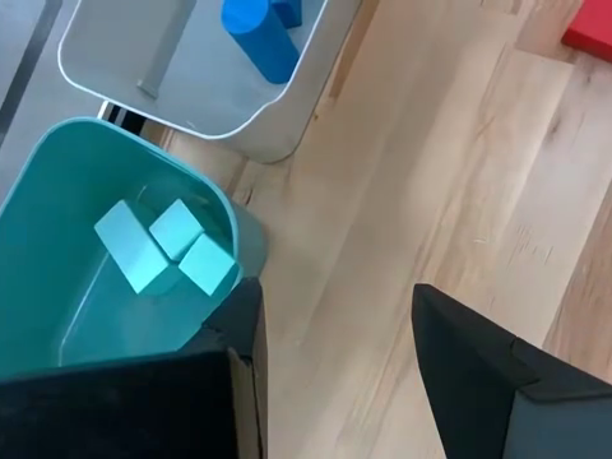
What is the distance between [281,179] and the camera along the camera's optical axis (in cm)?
28.7

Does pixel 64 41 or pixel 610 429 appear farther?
pixel 64 41

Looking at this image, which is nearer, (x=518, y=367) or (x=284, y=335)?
(x=518, y=367)

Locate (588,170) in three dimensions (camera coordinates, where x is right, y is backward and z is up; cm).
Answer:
(16.6, -23.0, 3.5)

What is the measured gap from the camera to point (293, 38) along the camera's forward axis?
0.293m

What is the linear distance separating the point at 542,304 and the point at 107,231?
27.8 cm

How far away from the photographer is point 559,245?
23.0cm

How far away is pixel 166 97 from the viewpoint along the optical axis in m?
0.318

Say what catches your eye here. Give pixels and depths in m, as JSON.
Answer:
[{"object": "teal bin", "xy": [41, 293], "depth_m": 0.295}]

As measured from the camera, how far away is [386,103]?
0.889 feet

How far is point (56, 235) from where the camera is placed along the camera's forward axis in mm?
285

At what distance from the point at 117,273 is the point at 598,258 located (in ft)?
1.048

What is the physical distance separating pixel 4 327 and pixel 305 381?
0.201m

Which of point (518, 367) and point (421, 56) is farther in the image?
point (421, 56)

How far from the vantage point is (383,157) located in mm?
268

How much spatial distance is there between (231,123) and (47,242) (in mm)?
145

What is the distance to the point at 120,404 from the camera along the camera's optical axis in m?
0.040

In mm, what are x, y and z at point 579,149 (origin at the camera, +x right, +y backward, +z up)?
(162, -233, 47)
